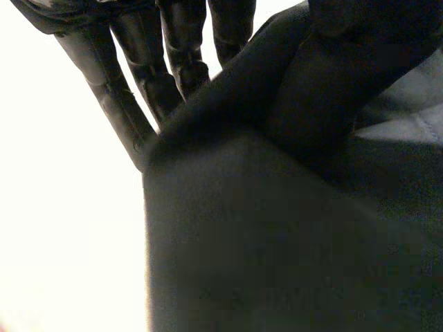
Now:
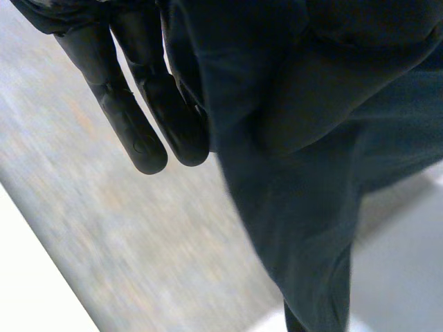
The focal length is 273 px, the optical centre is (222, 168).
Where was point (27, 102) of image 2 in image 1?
out of view
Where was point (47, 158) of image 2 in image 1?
out of view
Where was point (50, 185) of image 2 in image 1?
out of view
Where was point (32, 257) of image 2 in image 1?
out of view
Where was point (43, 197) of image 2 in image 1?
out of view
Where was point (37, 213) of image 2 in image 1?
out of view
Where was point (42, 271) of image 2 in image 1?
out of view
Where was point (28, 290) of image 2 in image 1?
out of view
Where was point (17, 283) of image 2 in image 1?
out of view
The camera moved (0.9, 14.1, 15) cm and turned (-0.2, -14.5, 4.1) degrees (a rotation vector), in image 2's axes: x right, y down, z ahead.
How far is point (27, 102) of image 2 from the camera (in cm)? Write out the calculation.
Match in image 1: out of view, so can't triangulate
Estimated depth ~ 64.0 cm
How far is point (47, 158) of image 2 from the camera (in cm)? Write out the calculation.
Match in image 1: out of view, so can't triangulate
Estimated depth ~ 62.4 cm
